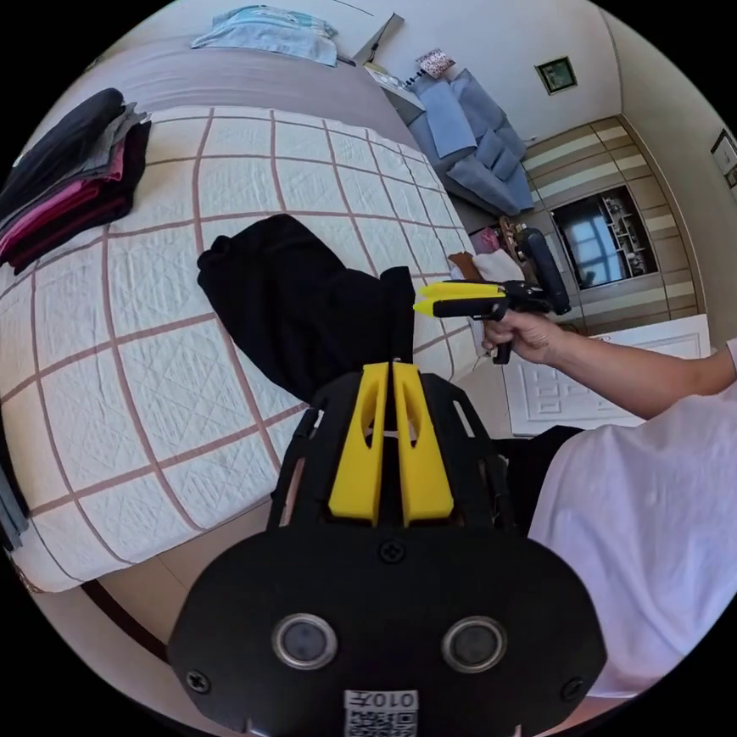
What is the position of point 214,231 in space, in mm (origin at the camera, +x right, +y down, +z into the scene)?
(-268, -234, 322)

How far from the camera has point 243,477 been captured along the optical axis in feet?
1.04

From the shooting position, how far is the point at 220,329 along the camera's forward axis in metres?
0.32

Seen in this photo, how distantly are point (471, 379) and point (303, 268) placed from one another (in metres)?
1.59

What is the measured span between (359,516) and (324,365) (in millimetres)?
359

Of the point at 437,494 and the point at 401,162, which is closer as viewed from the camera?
the point at 437,494

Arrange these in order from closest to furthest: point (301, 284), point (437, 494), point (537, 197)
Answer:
1. point (437, 494)
2. point (301, 284)
3. point (537, 197)

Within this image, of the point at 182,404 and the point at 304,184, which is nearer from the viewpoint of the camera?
the point at 182,404

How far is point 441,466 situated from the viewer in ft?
0.24

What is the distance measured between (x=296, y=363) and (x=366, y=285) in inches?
8.70

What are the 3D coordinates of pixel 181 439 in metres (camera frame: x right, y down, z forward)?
(-0.263, 0.099, 0.268)

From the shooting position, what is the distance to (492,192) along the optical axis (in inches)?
74.50

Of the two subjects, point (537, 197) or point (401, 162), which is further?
point (537, 197)

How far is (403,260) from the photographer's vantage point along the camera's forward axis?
1.919 ft

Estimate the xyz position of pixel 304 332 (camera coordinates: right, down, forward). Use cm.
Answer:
(-10.8, -6.0, 39.4)

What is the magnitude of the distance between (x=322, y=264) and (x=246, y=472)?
38.8 centimetres

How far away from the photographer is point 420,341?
1.869ft

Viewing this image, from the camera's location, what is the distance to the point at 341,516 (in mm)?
61

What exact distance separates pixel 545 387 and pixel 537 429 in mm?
440

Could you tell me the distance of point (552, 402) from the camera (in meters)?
1.76

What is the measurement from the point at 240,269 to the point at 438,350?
1.621ft

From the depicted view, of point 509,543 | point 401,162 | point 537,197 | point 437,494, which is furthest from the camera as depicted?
point 537,197

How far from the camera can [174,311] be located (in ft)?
0.92
